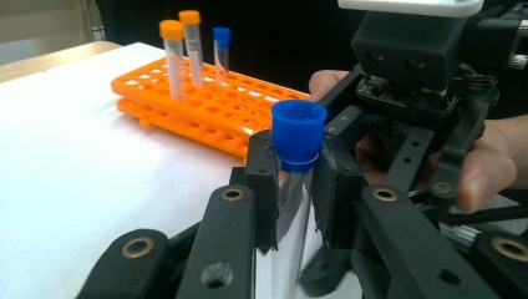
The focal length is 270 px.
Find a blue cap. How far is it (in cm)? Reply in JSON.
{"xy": [298, 132], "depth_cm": 8.9}
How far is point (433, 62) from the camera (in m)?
0.118
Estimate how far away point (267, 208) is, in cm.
8.2
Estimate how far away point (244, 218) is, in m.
0.064
